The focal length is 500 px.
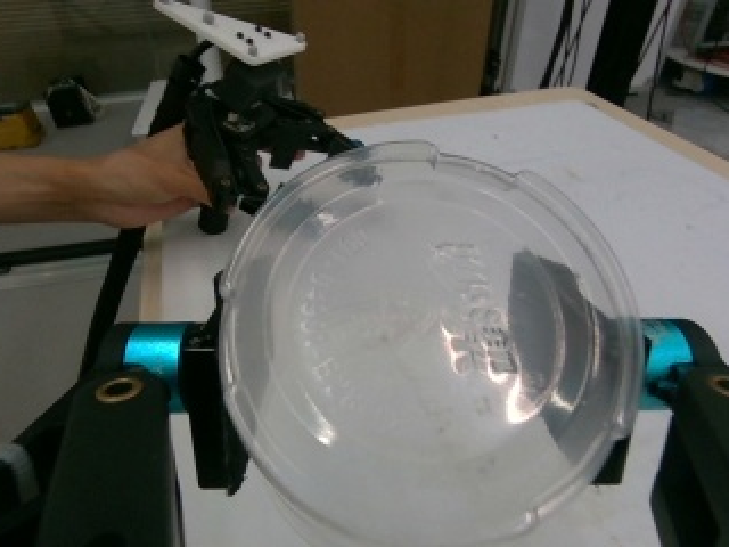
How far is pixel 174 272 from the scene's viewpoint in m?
0.375

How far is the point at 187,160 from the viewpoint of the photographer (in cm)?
33.9

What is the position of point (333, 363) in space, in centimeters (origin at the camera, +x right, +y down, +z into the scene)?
(-0.5, 1.5, 8.3)

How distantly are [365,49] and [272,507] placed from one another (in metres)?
1.769

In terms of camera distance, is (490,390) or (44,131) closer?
(490,390)

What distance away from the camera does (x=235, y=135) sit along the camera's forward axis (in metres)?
0.321

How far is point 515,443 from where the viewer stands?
7.9 cm

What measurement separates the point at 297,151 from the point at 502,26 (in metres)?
1.847

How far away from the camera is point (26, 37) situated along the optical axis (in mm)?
1868

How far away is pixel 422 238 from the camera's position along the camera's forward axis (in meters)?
0.091

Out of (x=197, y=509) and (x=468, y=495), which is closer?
(x=468, y=495)

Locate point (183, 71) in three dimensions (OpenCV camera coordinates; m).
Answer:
(-0.118, -0.131, 0.315)

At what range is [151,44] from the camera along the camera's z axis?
205.4 centimetres

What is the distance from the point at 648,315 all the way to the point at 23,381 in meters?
1.341

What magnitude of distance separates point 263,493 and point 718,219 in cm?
40.9

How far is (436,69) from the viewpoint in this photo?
189.5cm

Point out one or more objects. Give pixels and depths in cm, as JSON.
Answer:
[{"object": "cup", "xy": [392, 308], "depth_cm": 8.7}]

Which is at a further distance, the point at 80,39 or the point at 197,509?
the point at 80,39
